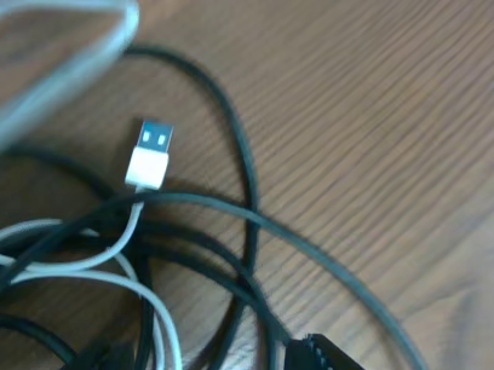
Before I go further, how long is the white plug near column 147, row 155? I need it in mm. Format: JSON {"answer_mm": 27}
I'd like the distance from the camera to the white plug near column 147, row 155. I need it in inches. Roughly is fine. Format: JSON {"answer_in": 6}
